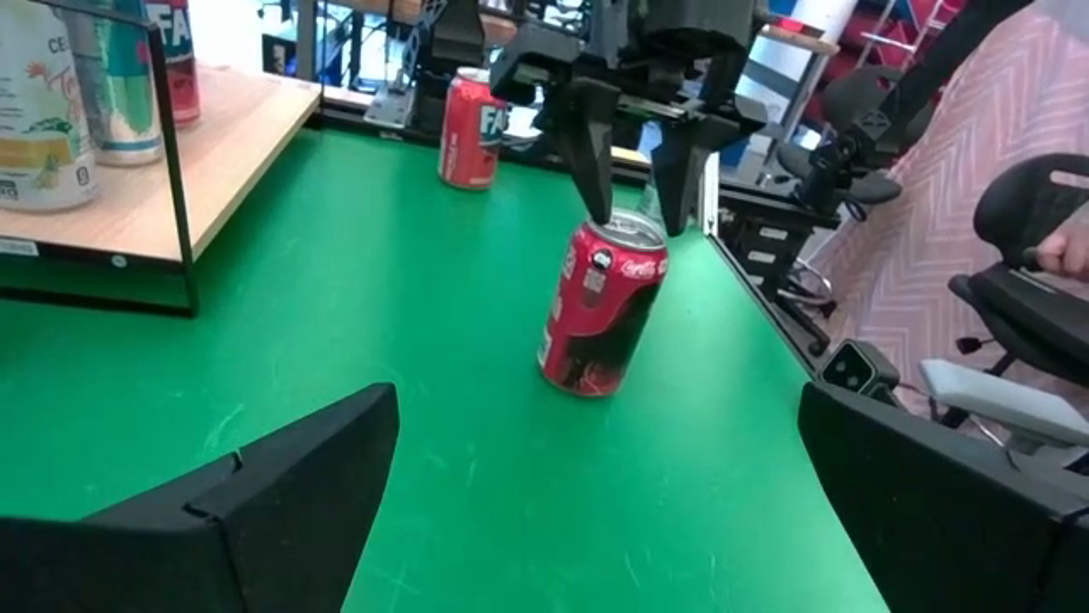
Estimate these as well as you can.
From one end to the other, the red cylindrical metal soda can at <615, 264> is roughly 13 centimetres.
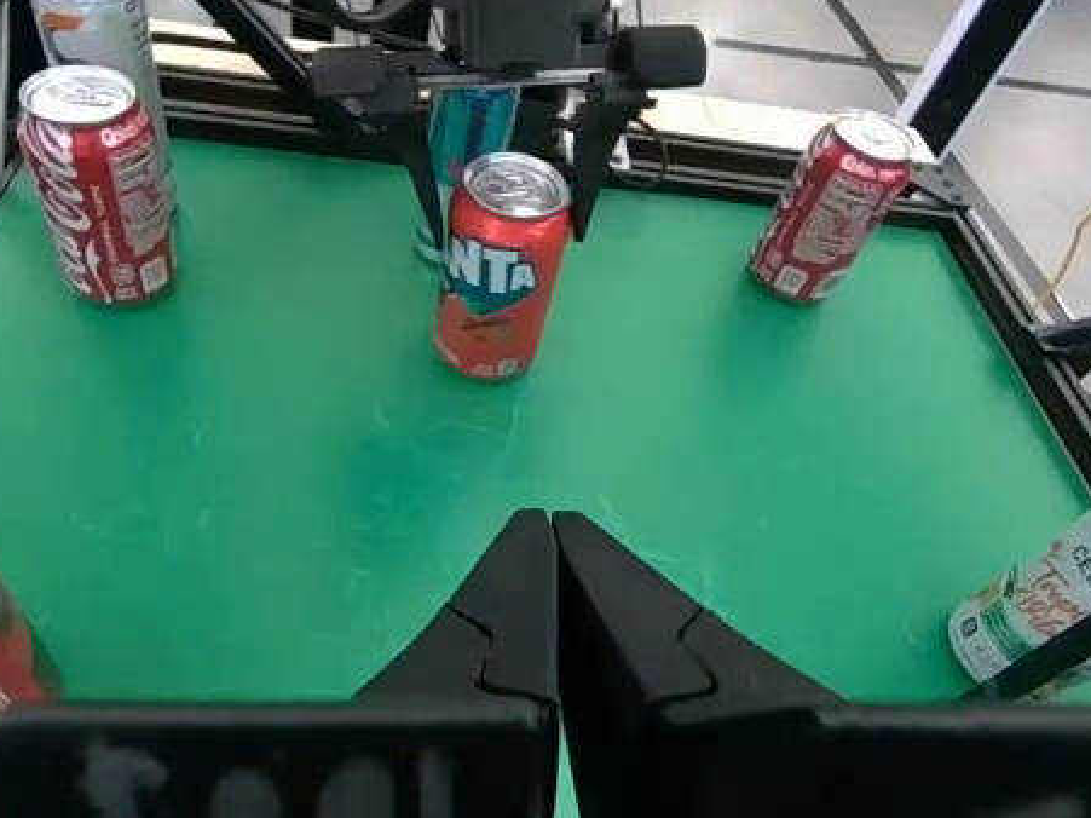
From one end to the other, the red can at <93, 148> is roughly 13 centimetres.
